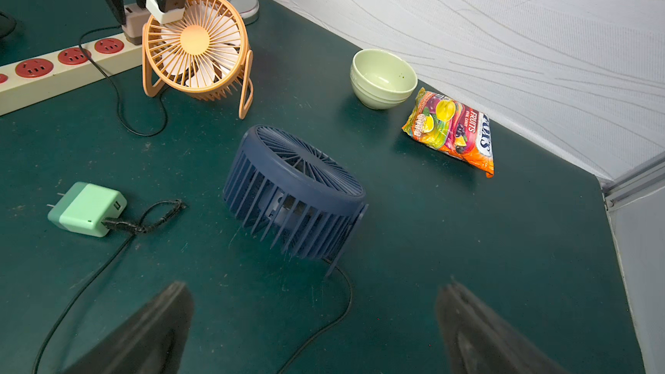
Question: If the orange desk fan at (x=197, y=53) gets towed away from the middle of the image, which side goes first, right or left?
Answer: left

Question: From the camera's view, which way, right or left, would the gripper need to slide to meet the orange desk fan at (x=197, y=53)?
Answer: left

